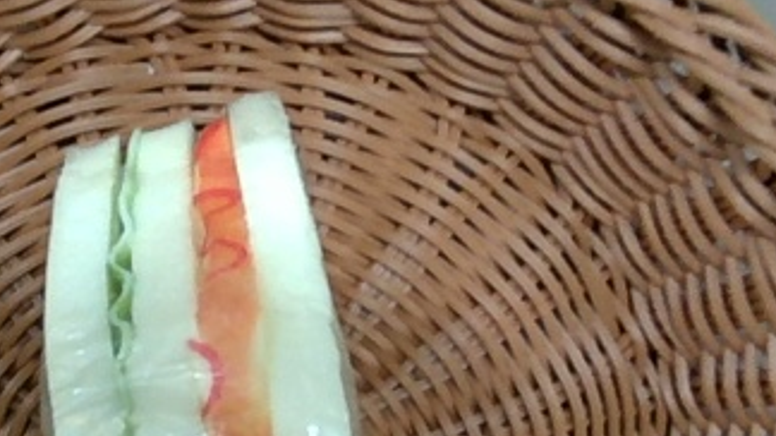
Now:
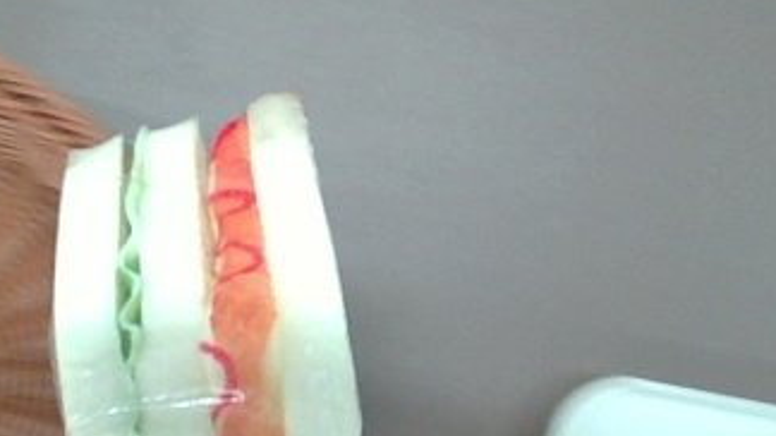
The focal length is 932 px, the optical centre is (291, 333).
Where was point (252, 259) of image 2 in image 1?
moved
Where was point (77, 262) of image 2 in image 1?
moved
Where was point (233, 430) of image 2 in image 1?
moved
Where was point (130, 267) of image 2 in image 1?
moved
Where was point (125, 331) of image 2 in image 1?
moved
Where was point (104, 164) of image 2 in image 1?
moved
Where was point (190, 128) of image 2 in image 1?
moved
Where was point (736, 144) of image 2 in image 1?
out of view
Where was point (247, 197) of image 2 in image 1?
moved
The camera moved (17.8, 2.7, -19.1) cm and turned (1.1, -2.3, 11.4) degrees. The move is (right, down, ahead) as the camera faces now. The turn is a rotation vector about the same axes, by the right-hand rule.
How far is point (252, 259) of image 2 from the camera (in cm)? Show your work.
In image 1: it moved, so can't triangulate
Estimated depth ≈ 15.2 cm
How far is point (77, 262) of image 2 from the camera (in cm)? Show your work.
In image 1: it moved, so can't triangulate
Estimated depth ≈ 15.5 cm
